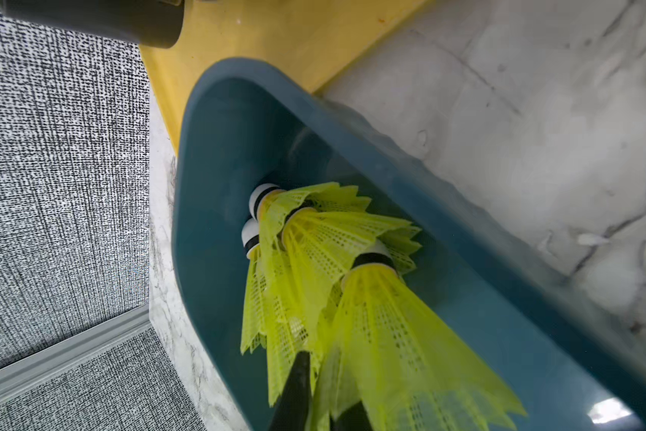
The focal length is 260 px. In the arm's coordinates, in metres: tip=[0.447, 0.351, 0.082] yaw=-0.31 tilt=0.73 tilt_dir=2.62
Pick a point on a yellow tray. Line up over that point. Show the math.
Yellow tray: at (307, 35)
Spot straight below the gripper: (395, 291)
Error right in the image ~ -0.059 m
Error up in the image ~ 0.121 m
Image right, in the arm's axes = (cos(yaw), sin(yaw)) = (cos(-0.31), sin(-0.31)) = (0.952, -0.305)
Image up, in the arm's axes = (-sin(yaw), cos(yaw)) = (0.305, 0.952)
Move = error right * image right + error up * image up = -0.059 * (0.952, -0.305) + 0.121 * (0.305, 0.952) = (-0.019, 0.133) m
New position = tip + move = (0.447, 0.351) + (-0.019, 0.133) = (0.428, 0.484) m
Distance to move = sqrt((-0.019)**2 + 0.133**2) = 0.134 m
Lined up to begin with (within 0.02 m)? 0.134 >= 0.02, so no
